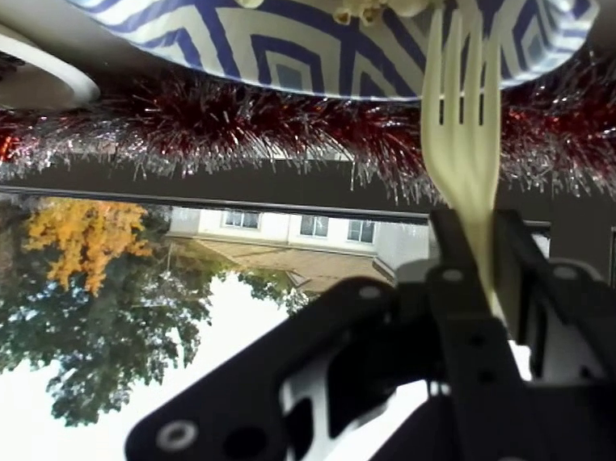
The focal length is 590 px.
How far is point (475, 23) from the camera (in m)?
0.185
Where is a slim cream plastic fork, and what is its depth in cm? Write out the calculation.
Position in the image: (459, 135)
Endpoints: (424, 159), (499, 160)
Size in pixels = √((499 − 424)² + (160 − 159)²) = 75 px
Real size ≈ 2.1 cm
Distance = focal length × real size / size in pixels = 590 × 2.1 / 75 = 16.5 cm
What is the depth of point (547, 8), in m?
0.146
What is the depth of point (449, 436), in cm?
8.4
